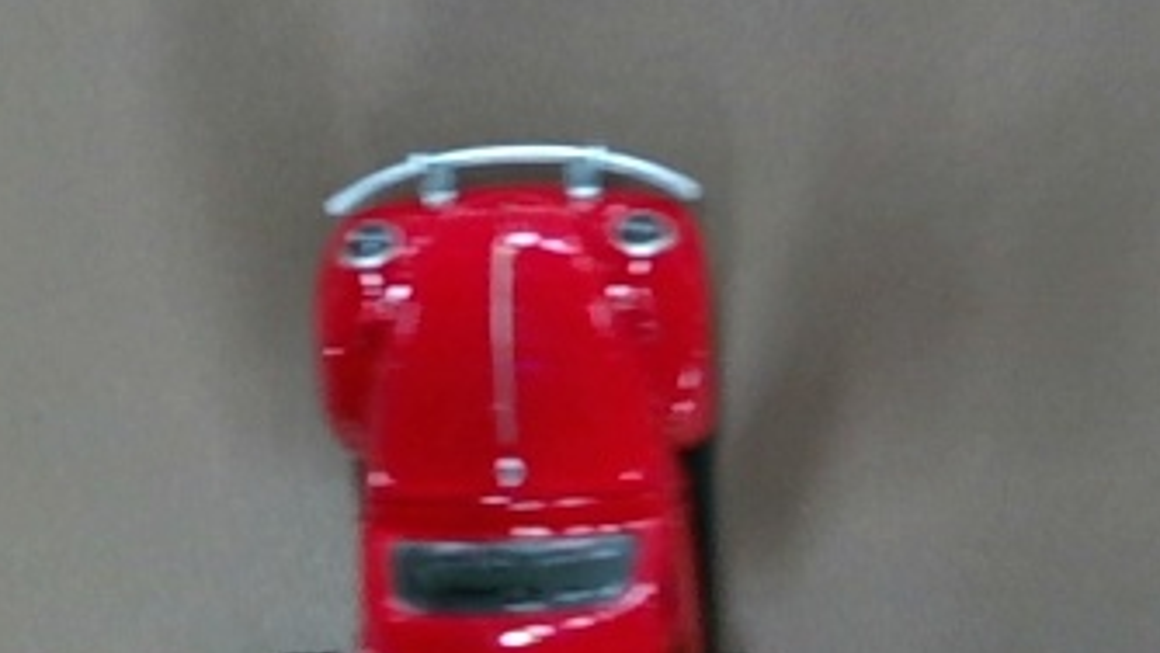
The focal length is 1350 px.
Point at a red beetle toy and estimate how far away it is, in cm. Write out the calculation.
Position in the image: (512, 324)
Edge pixels: (361, 600), (698, 580)
Size in pixels = √((698 − 361)² + (600 − 580)²) = 338 px
Actual size ≈ 3.6 cm
Distance = focal length × actual size ÷ size in pixels = 1350 × 3.6 ÷ 338 = 14.4 cm
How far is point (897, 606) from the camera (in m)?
0.177
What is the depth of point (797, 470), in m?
0.175
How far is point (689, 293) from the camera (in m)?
0.147
